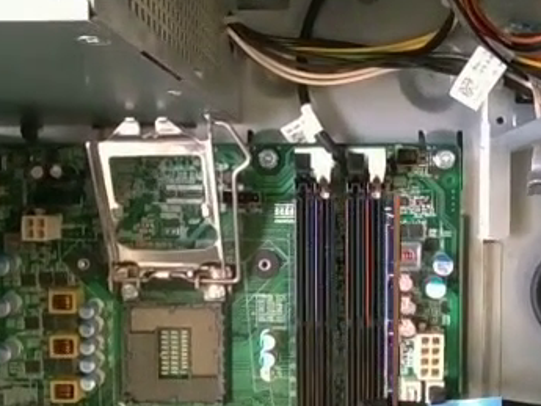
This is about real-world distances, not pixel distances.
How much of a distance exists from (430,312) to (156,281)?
0.11m

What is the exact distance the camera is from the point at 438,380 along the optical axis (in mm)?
240

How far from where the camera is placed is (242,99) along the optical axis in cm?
26.7

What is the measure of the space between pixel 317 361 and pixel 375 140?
0.10 m

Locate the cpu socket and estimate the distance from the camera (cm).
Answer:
(170, 356), 26.1 cm

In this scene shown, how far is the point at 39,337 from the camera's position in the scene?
0.880ft

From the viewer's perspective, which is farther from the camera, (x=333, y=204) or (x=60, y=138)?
(x=60, y=138)

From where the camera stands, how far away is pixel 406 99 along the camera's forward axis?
25.9 centimetres

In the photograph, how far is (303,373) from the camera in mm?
249

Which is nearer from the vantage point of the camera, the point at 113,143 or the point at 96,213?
the point at 113,143

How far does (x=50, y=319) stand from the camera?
26.8 cm

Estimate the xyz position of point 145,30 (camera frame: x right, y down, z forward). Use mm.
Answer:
(-28, -39, 145)

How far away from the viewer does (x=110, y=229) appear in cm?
25.3

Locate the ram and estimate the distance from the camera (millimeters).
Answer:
(392, 300), 243 millimeters

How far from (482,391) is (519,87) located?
0.428ft

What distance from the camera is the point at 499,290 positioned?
258 mm

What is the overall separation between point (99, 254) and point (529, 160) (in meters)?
0.18

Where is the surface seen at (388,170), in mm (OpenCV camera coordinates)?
(47, -13, 243)

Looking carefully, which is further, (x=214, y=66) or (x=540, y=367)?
(x=540, y=367)
